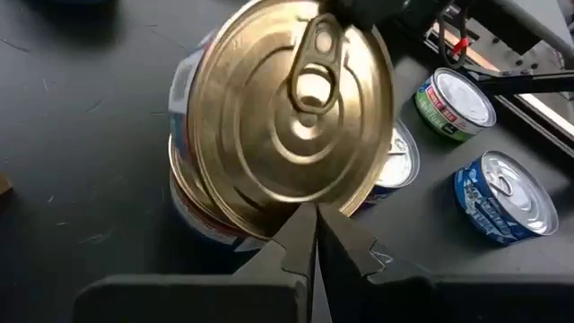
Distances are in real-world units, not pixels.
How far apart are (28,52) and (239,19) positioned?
0.167 metres

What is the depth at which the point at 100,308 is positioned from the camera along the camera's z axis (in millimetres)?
35

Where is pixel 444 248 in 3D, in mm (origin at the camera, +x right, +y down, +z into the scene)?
(124, 67, 231)

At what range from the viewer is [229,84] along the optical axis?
3.97 inches

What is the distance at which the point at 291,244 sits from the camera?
0.071 m

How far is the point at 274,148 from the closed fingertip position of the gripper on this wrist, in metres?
0.030

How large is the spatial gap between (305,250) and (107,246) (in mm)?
120

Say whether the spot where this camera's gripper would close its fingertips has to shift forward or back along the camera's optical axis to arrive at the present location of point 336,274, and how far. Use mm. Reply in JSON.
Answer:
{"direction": "back", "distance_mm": 33}

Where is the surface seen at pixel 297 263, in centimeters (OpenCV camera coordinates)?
(0.2, 2.1, 6.2)

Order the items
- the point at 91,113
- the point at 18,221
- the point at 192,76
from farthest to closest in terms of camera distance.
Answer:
the point at 91,113 → the point at 18,221 → the point at 192,76

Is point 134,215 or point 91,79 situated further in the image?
point 91,79

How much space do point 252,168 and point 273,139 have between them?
0.014 metres

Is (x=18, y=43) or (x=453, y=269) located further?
(x=453, y=269)

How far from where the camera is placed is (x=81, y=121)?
16.9cm

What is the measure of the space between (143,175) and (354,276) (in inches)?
5.67

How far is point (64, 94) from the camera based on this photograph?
0.173m

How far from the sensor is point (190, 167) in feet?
0.349

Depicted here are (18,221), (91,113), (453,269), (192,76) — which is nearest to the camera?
(192,76)

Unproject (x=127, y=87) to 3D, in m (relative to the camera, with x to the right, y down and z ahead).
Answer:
(-0.108, -0.051, 0.193)

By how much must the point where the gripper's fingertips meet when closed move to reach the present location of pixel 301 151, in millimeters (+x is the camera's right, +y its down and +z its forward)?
(-5, -24, 8)

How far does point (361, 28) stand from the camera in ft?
0.344

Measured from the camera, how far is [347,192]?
12.8cm

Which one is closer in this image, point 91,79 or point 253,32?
point 253,32

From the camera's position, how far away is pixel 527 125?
39.5cm

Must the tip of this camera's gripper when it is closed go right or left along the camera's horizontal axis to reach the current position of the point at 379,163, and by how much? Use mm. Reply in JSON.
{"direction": "right", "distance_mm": 32}

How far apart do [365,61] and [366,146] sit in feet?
0.120

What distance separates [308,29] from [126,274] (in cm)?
13.7
